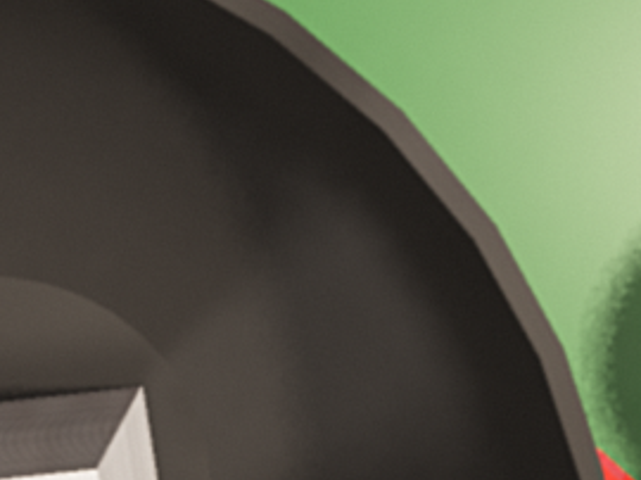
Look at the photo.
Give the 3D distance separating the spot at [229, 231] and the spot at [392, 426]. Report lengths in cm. 4.3 cm.
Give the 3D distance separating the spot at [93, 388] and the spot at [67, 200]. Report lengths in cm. 3.6 cm.
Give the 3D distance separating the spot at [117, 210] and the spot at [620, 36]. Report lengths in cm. 9.3 cm.
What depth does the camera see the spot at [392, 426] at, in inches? 6.7 in.
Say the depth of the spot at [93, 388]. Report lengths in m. 0.188 m.
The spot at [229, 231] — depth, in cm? 17.2 cm.
